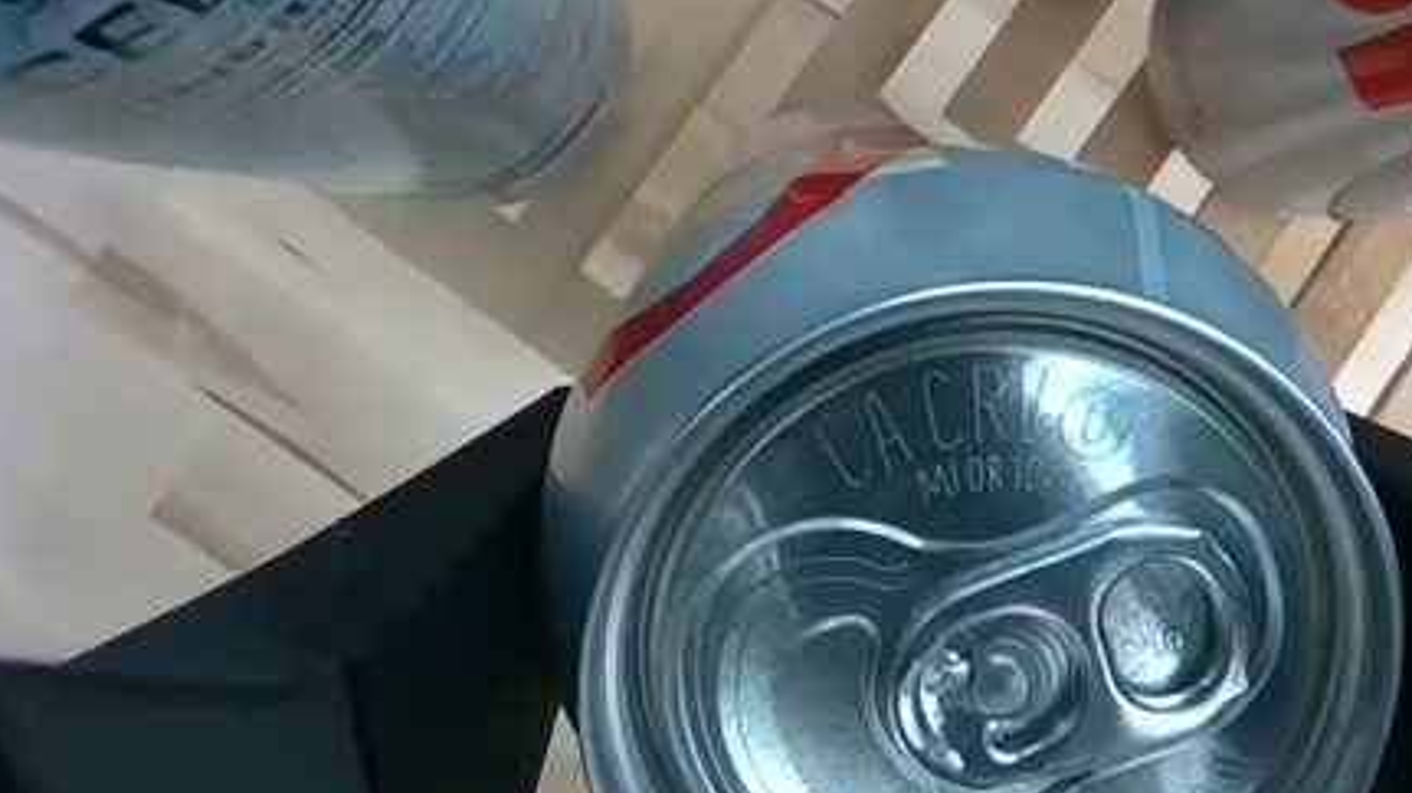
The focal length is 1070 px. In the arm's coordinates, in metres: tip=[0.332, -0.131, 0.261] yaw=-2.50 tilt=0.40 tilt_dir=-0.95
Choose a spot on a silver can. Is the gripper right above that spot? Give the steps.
Silver can: at (968, 552)
Going straight down, the gripper lands at: (951, 439)
Error right in the picture ~ -0.003 m
Error up in the picture ~ -0.003 m
Picture right, in the arm's axes = (cos(yaw), sin(yaw)) = (cos(-2.50), sin(-2.50)) = (-0.801, -0.598)
Picture up, in the arm's axes = (-sin(yaw), cos(yaw)) = (0.598, -0.801)
Move = error right * picture right + error up * picture up = -0.003 * (-0.801, -0.598) + (-0.003) * (0.598, -0.801) = (0.001, 0.004) m
Goal = tip + move = (0.332, -0.131) + (0.001, 0.004) = (0.333, -0.127) m
Length of the move = sqrt(0.001**2 + 0.004**2) = 0.004 m
Lined up (within 0.02 m)? 0.004 < 0.02, so yes
